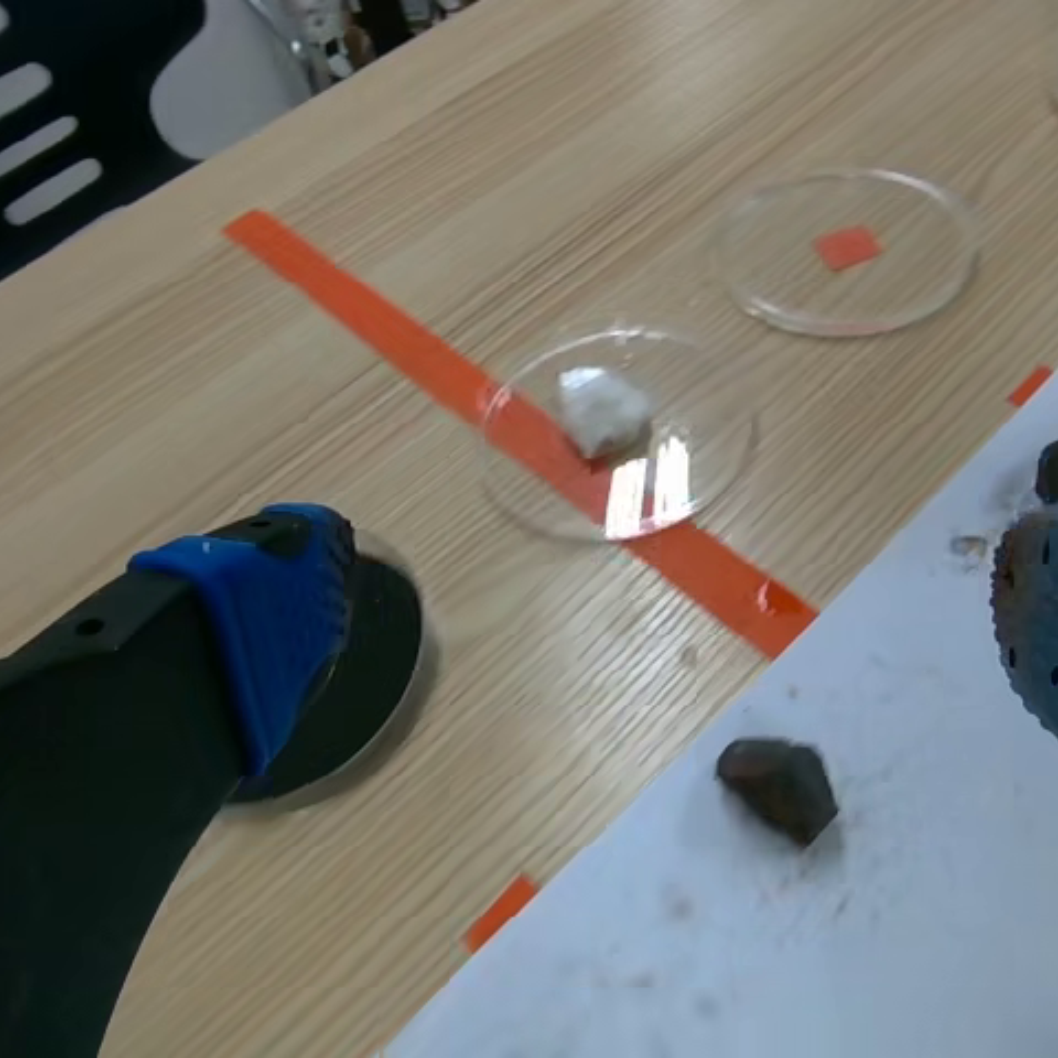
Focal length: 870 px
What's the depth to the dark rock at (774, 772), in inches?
7.6 inches
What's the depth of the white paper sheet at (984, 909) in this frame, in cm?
18.7 centimetres
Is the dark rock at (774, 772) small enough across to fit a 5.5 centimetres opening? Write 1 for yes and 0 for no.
1
